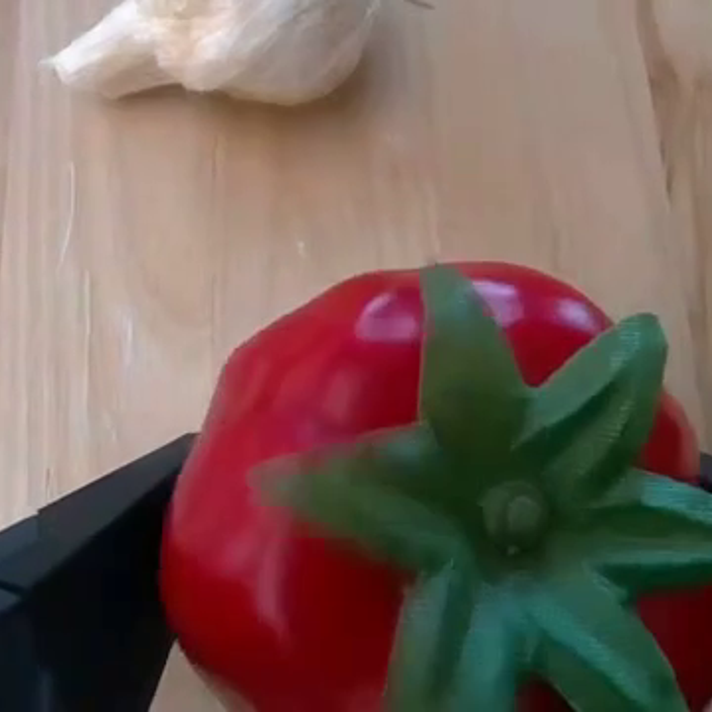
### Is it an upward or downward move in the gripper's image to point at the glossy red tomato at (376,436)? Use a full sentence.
In the wrist camera image, pointing straight at the glossy red tomato at (376,436) requires the gripper to move up.

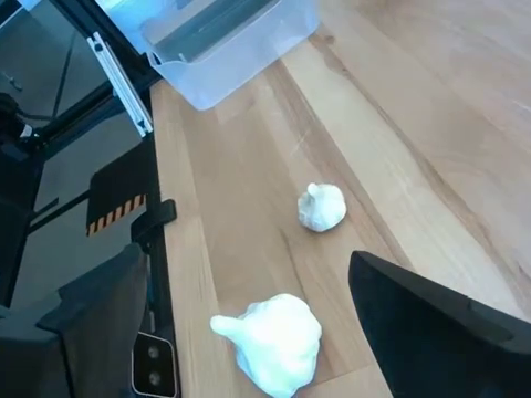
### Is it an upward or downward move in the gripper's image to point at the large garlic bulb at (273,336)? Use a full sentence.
In the wrist camera image, pointing straight at the large garlic bulb at (273,336) requires the gripper to move down.

